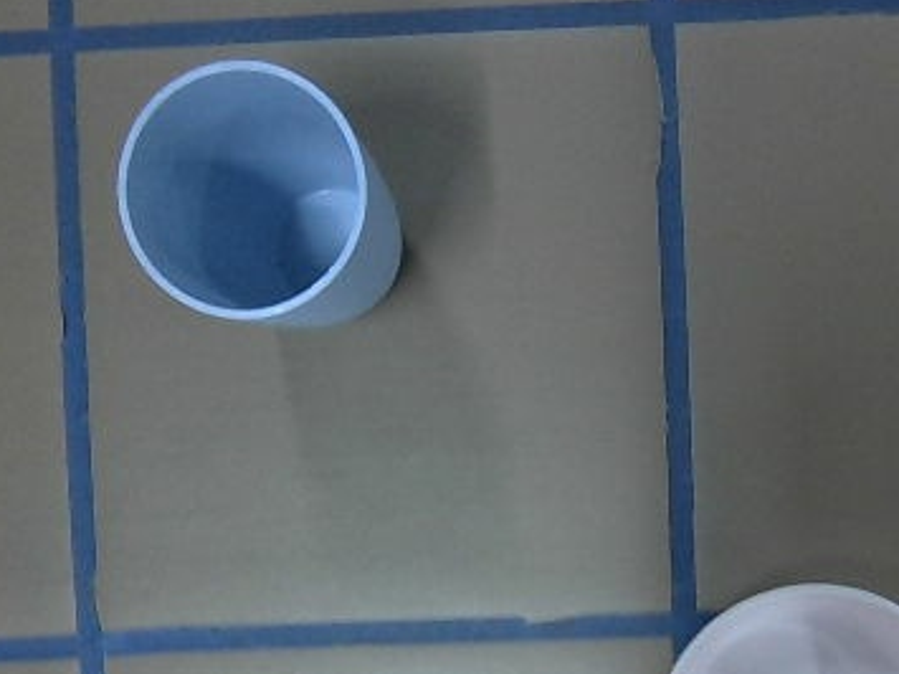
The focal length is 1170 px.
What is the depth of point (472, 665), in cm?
46.4
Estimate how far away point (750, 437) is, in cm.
46.0
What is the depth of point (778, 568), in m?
0.46
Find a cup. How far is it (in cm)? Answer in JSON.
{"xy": [257, 211], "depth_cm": 44.1}
